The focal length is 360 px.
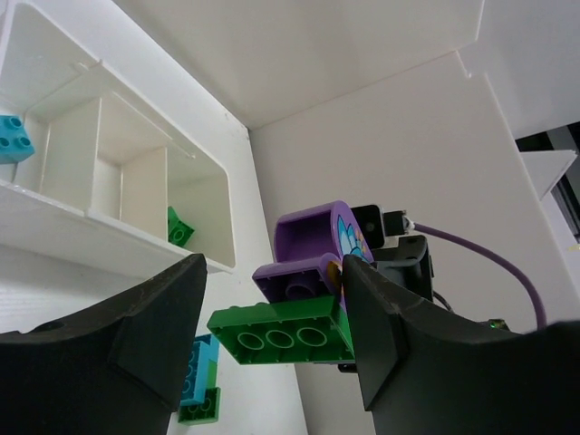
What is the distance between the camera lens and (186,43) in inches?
24.43

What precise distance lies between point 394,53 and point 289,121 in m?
0.286

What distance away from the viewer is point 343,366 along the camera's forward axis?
243 millimetres

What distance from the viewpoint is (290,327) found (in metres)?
0.153

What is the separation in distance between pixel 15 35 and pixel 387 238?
32.6 centimetres

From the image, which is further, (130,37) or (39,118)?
(130,37)

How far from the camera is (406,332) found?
0.236ft

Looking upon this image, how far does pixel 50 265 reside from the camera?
29.3 cm

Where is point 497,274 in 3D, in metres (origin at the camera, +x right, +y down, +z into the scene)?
(0.392, 0.099, 0.671)

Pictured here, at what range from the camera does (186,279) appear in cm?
11.7

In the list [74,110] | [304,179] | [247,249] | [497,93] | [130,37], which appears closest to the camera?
[74,110]

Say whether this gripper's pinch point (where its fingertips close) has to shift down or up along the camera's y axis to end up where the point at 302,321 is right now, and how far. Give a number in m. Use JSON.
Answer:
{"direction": "down", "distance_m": 0.026}

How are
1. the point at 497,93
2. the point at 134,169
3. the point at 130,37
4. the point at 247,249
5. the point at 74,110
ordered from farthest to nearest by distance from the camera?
the point at 497,93 > the point at 247,249 > the point at 130,37 > the point at 134,169 > the point at 74,110

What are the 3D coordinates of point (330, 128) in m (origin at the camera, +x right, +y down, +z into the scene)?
(0.092, -0.226, 0.849)

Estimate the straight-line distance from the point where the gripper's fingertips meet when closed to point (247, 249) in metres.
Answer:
0.533

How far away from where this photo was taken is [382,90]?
82.2cm

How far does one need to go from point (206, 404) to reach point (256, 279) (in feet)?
0.977

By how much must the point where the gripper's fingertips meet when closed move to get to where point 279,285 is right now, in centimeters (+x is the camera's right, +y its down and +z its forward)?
(0.1, 1.1, 0.3)

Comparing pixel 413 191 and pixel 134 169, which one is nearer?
pixel 134 169

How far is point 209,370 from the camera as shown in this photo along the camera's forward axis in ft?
1.331

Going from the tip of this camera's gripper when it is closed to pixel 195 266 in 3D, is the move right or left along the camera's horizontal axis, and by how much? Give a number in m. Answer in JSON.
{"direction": "left", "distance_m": 0.029}

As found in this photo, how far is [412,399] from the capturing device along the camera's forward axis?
0.069 metres

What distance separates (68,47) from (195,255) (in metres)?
0.232

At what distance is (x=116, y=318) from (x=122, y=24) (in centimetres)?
54.7

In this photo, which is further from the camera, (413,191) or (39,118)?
(413,191)

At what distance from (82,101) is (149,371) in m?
0.303

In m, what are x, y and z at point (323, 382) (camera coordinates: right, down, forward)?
(0.067, 0.334, 0.735)
